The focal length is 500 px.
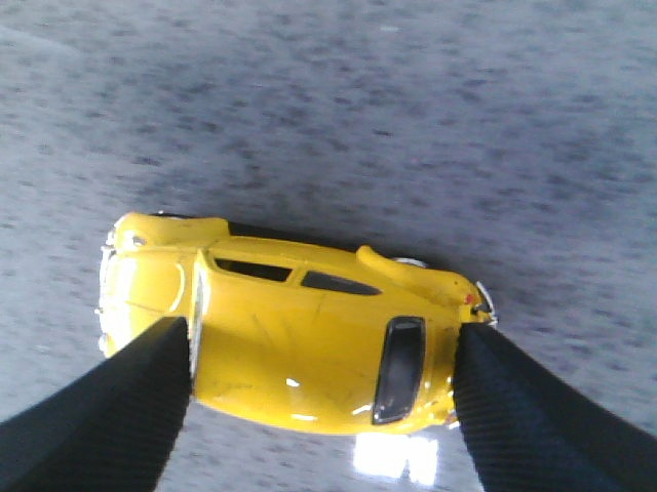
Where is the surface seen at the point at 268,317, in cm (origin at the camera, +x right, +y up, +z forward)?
(-1.2, -1.8, 11.0)

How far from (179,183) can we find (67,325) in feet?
0.207

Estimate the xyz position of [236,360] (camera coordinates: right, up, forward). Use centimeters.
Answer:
(-1.9, -2.7, 11.0)

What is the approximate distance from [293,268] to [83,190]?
85 millimetres

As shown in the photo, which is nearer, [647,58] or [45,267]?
[647,58]

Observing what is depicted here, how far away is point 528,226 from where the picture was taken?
0.137 m

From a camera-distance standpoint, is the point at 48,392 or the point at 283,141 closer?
the point at 283,141

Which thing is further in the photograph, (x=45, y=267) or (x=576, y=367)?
(x=45, y=267)

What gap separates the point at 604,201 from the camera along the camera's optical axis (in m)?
0.132

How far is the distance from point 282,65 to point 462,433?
107 millimetres

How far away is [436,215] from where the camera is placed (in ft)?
0.463

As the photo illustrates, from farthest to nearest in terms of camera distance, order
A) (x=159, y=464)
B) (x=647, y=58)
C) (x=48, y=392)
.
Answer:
(x=48, y=392)
(x=647, y=58)
(x=159, y=464)

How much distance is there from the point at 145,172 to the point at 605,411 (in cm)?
13.4

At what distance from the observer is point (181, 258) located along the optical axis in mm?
119

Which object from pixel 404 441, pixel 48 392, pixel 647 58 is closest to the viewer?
pixel 647 58

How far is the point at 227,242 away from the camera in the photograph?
12.5 cm

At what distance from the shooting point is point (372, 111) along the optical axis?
14.1 centimetres

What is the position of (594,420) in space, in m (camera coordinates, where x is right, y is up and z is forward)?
(0.040, -0.028, 0.076)

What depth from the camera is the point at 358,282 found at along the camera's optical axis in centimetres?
11.6

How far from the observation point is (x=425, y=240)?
0.469 feet

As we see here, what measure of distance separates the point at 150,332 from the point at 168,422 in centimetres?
1.9

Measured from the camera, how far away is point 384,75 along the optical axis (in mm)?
139
